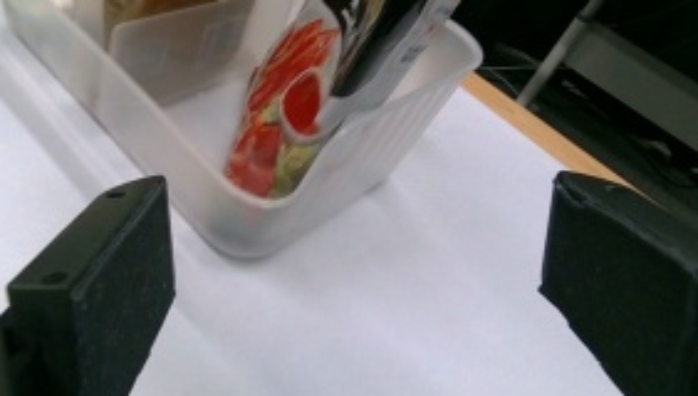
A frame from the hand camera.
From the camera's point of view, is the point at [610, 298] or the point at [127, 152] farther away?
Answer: point at [127, 152]
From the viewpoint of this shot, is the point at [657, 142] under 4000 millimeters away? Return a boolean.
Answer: True
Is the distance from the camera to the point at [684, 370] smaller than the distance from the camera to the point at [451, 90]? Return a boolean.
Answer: True
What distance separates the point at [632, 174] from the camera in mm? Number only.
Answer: 1778
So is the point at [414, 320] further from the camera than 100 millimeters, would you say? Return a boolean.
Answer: True
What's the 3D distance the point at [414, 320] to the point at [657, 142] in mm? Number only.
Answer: 2007
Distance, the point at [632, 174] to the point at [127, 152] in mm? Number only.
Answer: 1830
